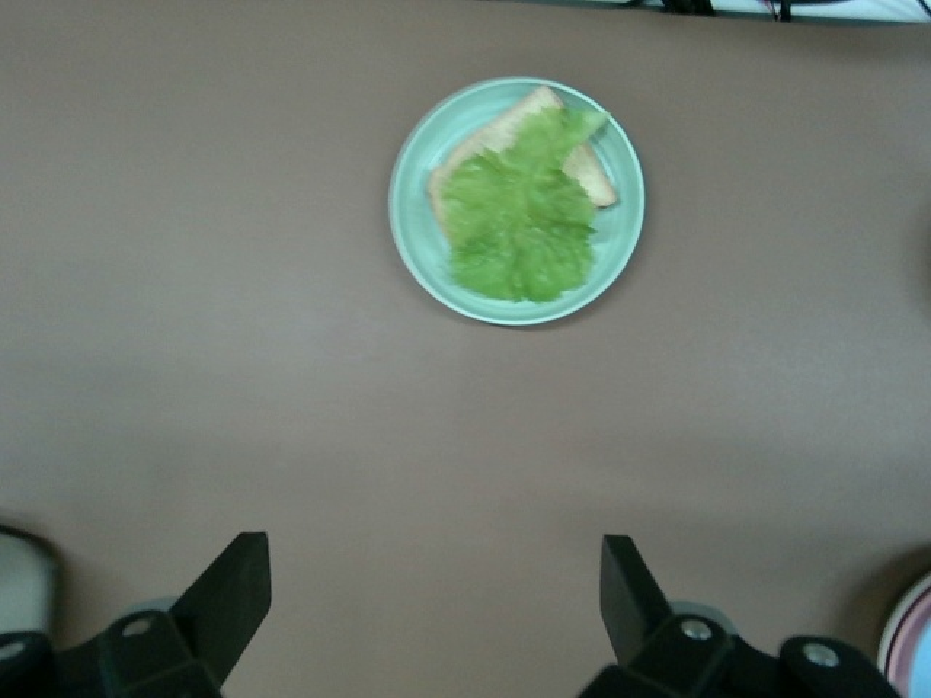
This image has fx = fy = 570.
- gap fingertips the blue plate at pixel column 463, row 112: 39.9 cm
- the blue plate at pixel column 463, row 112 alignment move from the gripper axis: 0.4 cm right and 23.5 cm up
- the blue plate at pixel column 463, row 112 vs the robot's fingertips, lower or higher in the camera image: higher
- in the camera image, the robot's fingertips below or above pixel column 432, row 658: above
